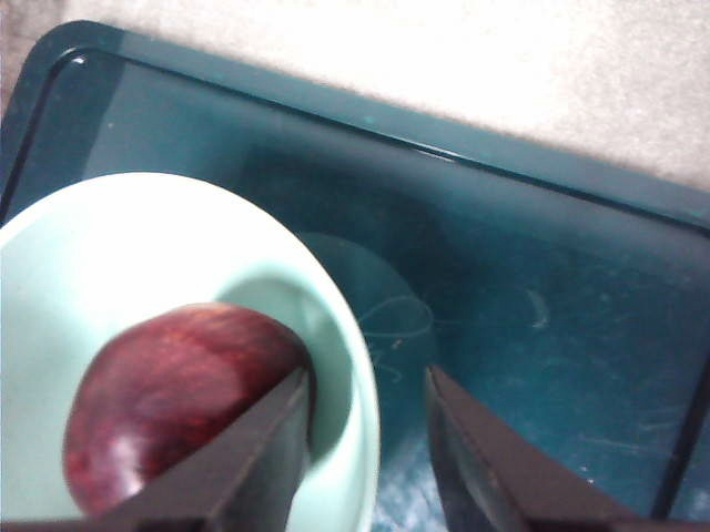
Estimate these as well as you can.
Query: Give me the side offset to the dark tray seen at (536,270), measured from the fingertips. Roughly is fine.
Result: 5 centimetres right
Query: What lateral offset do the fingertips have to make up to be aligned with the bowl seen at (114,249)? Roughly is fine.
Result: 7 centimetres left
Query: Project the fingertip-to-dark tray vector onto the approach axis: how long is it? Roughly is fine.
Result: approx. 3 centimetres
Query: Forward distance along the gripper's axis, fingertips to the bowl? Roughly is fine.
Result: approx. 3 centimetres
